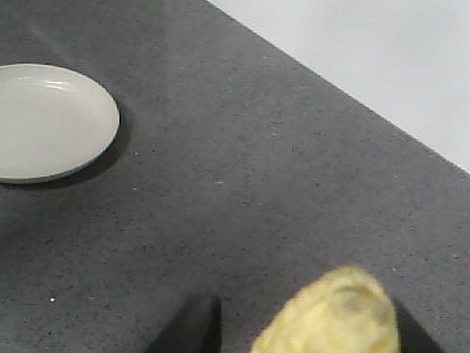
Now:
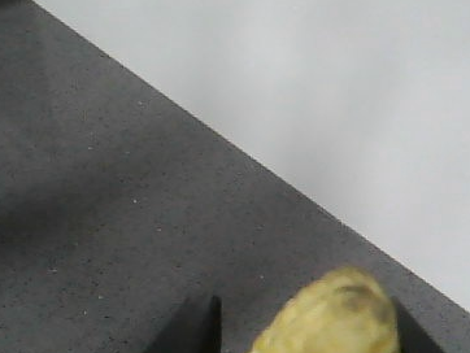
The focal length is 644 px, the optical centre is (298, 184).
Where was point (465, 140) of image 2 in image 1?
out of view
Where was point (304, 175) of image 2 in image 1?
[412, 119]
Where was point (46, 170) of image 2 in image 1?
[198, 108]
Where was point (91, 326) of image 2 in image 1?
[255, 226]
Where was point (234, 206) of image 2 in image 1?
[353, 143]
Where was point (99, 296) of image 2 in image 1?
[257, 205]
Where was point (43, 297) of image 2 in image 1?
[215, 203]
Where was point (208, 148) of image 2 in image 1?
[325, 97]
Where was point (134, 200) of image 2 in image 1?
[272, 134]
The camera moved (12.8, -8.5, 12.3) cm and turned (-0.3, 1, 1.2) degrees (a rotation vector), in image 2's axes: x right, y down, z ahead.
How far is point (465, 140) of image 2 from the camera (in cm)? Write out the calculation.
In image 1: out of view, so can't triangulate
Depth by eye ≈ 58.8 cm
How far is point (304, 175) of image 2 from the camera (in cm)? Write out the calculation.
In image 1: (412, 119)
Lens distortion: small
With the camera's turn undone = (412, 119) rotated by (0.3, -1, -1.2) degrees = (399, 114)
Shift in x = 399 - 304 = 95 px
Pixels from centre = 399 - 298 = 101 px
Depth = (focal length * move right - pixels from centre * move ahead) / shift = (644 * 12.8 - 101 * 12.3) / 95 = (8243.2 - 1242.3) / 95 = 7000.9 / 95 = 73.7 cm
